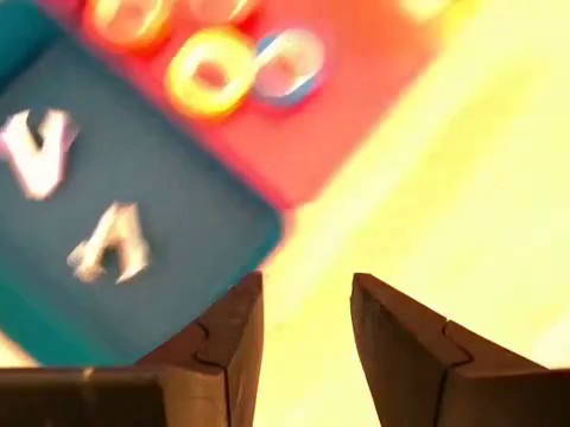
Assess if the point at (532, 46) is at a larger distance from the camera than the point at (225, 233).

yes

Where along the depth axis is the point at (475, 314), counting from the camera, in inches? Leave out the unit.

13.6

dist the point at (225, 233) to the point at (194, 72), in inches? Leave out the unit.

5.2

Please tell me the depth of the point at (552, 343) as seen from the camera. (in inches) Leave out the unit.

13.9

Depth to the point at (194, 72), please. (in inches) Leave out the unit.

12.2

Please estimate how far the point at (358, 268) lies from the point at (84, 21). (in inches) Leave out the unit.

11.9

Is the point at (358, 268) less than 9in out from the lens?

no

